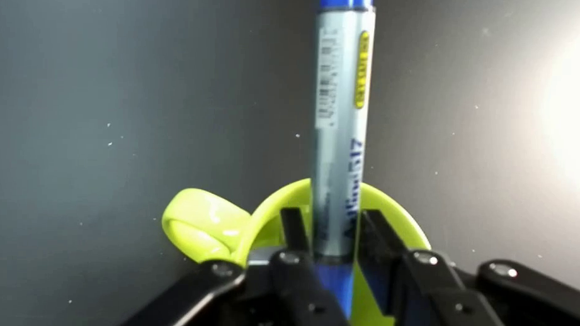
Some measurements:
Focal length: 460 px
farthest of the point at (550,131) and the point at (265,168) = the point at (550,131)
farthest of the point at (210,27) and the point at (338,180) = the point at (210,27)
distance the point at (65,37) to the point at (338,180) = 228 millimeters
depth at the point at (180,184) = 276 millimeters
measured depth of the point at (254,108) = 310 millimeters
